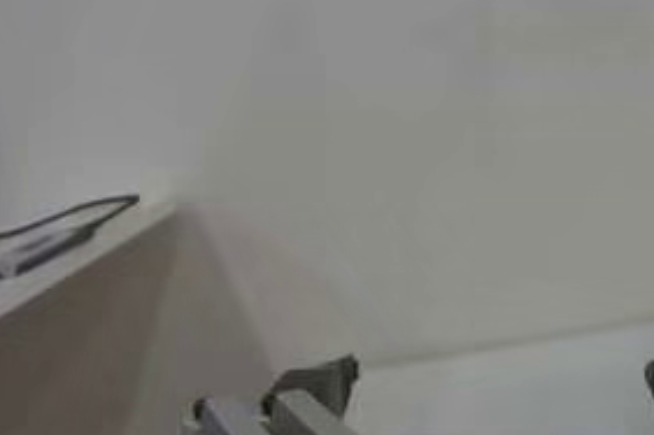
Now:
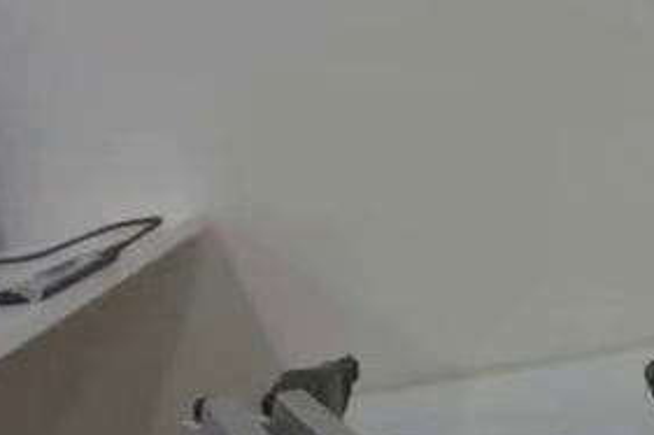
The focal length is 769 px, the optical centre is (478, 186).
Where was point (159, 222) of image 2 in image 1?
[136, 200]
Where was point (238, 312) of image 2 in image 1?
[217, 291]
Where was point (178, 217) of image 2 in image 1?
[154, 196]
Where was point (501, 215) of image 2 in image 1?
[480, 194]
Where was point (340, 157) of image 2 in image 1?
[319, 135]
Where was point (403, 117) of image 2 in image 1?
[382, 96]
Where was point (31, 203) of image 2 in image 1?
[7, 181]
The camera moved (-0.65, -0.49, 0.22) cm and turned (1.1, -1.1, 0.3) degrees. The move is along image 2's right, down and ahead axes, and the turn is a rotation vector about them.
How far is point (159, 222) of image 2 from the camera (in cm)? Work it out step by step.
Match in image 1: (136, 200)
Lens distortion: small
With the camera's turn undone = (136, 200) rotated by (-1.1, 1.1, -0.3) degrees = (153, 216)
Disparity in x = 153 − 159 = -6 px, too small to triangulate
Depth ≈ 67.6 cm
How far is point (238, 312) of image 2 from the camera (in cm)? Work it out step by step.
Match in image 1: (217, 291)
Lens distortion: small
With the camera's turn undone = (217, 291) rotated by (-1.1, 1.1, -0.3) degrees = (233, 307)
Disparity in x = 233 − 238 = -5 px, too small to triangulate
Depth ≈ 74.0 cm
